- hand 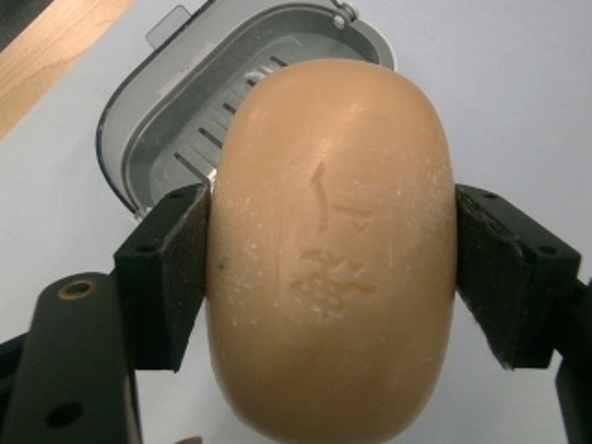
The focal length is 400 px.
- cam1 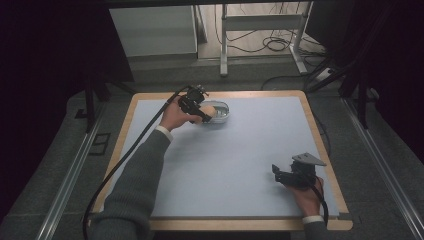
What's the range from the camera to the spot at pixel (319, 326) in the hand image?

3.2 inches

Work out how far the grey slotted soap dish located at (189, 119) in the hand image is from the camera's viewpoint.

7.4 inches

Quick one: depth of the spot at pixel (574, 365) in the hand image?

2.7 inches

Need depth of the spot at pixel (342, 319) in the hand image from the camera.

3.2 inches

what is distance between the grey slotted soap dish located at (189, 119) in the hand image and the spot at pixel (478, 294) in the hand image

5.8 inches

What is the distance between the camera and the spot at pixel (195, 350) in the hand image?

7.7 inches

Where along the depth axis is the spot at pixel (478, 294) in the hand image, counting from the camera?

3.5 inches

